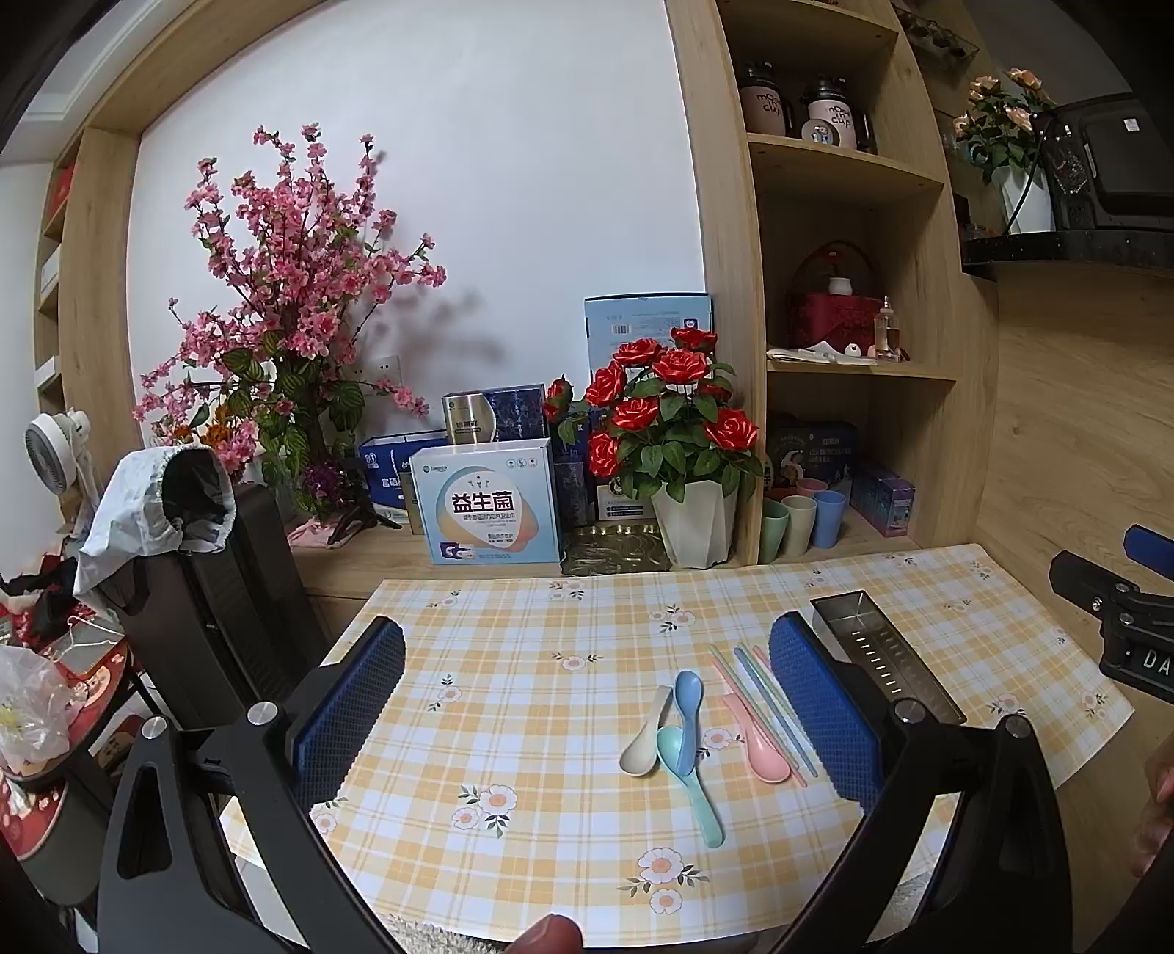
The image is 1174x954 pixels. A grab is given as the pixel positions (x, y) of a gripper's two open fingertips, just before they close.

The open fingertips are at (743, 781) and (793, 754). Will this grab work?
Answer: Yes

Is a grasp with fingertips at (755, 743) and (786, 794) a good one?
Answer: No

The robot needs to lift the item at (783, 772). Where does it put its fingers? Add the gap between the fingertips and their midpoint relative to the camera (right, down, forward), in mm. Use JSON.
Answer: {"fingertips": [[742, 780], [790, 750]], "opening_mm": 66, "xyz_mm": [187, 284, 371]}

